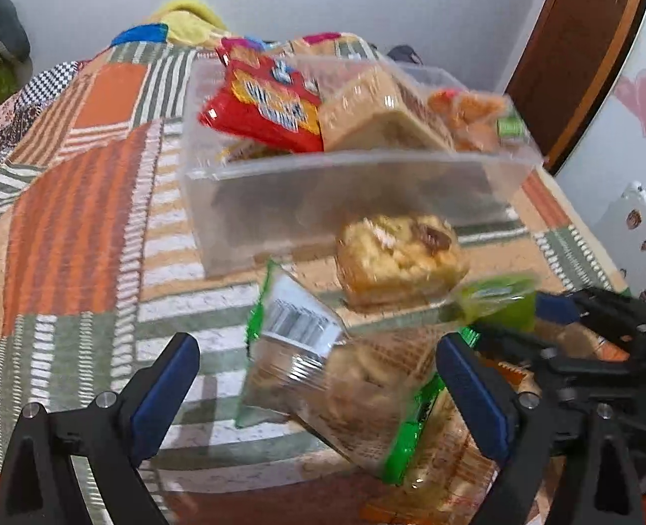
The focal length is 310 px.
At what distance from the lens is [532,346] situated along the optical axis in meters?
0.117

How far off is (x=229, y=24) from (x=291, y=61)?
1.337 m

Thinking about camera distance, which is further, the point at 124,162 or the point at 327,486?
the point at 124,162

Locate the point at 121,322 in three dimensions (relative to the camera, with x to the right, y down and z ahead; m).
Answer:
(-0.121, 0.038, 0.153)

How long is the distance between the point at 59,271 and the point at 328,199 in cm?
19.9

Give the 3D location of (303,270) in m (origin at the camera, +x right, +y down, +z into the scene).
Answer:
(-0.012, 0.005, 0.183)

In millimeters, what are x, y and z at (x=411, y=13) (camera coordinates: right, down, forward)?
(487, -1339, 1201)

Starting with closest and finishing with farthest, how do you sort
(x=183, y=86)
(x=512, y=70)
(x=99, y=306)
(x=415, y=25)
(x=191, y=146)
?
1. (x=191, y=146)
2. (x=99, y=306)
3. (x=183, y=86)
4. (x=415, y=25)
5. (x=512, y=70)

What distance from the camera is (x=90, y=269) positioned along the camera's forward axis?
0.169 metres

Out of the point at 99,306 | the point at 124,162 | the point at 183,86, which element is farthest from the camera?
the point at 183,86

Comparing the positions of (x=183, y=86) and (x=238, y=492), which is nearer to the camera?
(x=238, y=492)

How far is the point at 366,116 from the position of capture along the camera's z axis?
0.474ft

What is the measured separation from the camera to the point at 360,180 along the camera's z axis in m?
0.156

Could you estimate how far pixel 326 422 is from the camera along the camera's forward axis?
0.118 metres

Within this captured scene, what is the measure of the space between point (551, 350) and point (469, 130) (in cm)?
15.2

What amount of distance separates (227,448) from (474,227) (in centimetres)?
23.3

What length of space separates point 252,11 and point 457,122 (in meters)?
1.434

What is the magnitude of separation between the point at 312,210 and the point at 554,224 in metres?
0.259

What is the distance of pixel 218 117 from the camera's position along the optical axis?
0.132 metres

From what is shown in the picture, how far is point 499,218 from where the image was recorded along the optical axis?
243 millimetres

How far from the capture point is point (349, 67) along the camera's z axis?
236 millimetres

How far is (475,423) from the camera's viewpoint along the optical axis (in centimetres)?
7.2

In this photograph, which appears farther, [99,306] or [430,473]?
[99,306]
